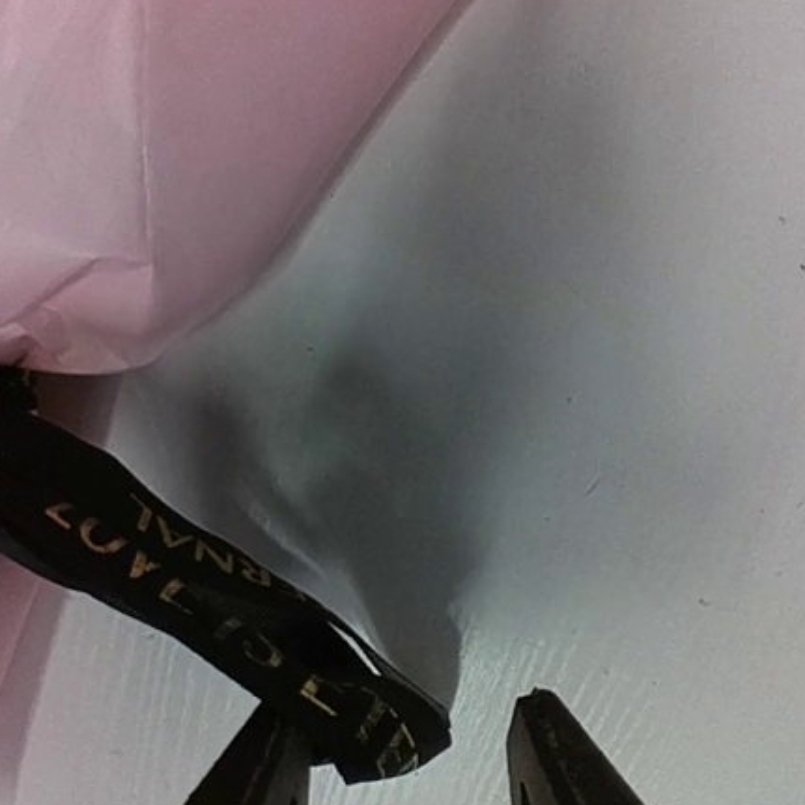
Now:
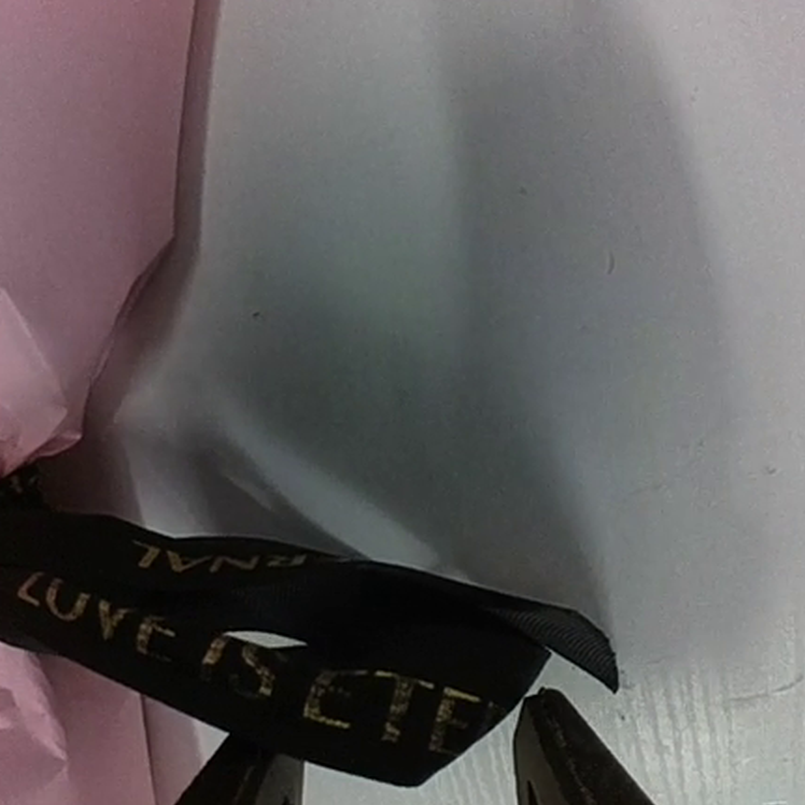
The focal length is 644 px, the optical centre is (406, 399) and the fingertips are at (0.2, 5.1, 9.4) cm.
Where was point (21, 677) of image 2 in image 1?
out of view
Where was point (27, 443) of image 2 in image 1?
[70, 363]
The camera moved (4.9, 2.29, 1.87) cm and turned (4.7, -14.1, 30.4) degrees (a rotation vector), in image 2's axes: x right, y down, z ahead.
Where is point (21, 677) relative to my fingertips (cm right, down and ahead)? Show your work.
Same point in image 1: out of view, so can't triangulate
Depth by eye ≈ 11.3 cm
Right of the camera ≈ -8.3 cm
Down from the camera ≈ 6.0 cm
From the fingertips = (right, down, depth) - fingertips = (-8.3, 6.0, 11.3) - (0.2, 5.1, 9.4) = (-8.5, 0.9, 1.9) cm
Would the fingertips close on that exact spot? no
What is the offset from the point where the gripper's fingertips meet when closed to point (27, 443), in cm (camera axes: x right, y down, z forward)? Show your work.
Same point in image 1: (70, 363)
Lens distortion: too large to triangulate
Depth by eye ≈ 12.3 cm
Right of the camera ≈ -8.2 cm
Down from the camera ≈ 1.0 cm
From the fingertips = (right, down, depth) - fingertips = (-8.2, 1.0, 12.3) - (0.2, 5.1, 9.4) = (-8.4, -4.1, 2.9) cm
Would the fingertips close on that exact spot? no
